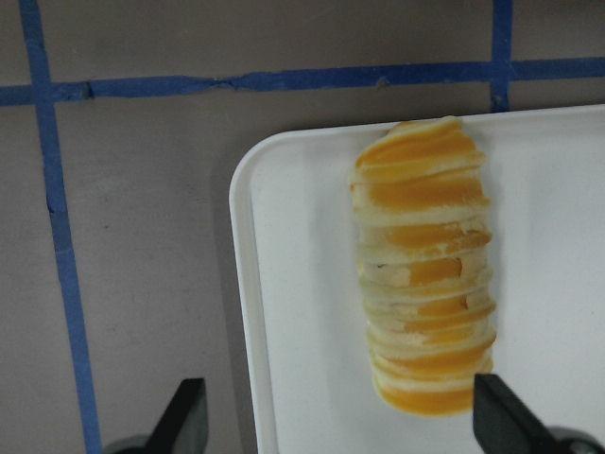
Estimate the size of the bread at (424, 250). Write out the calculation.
True span ≈ 14.3 cm
Edges: (412, 122), (441, 415)
Span in the image = √((441 - 412)² + (415 - 122)²) = 294 px
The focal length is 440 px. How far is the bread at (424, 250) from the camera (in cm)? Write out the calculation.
Distance = focal length × true span / span in the image = 440 × 14.3 / 294 = 21.4 cm
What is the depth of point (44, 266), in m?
0.24
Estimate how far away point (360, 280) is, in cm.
22.3
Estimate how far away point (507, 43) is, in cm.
22.3
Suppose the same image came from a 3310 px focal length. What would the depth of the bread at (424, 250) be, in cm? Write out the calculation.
Distance = focal length × true span / span in the image = 3310 × 14.3 / 294 = 161.0 cm
